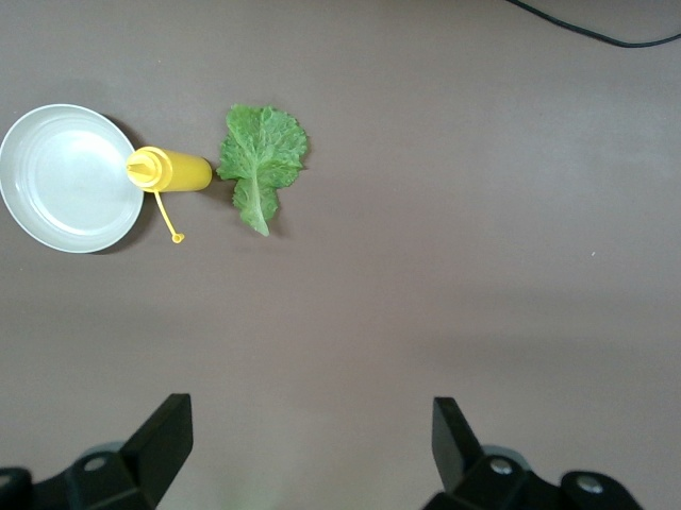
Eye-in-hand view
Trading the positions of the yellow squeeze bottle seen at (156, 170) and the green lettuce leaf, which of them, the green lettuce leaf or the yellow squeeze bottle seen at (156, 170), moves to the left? The green lettuce leaf
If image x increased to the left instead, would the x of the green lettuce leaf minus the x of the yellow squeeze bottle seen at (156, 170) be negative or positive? Negative
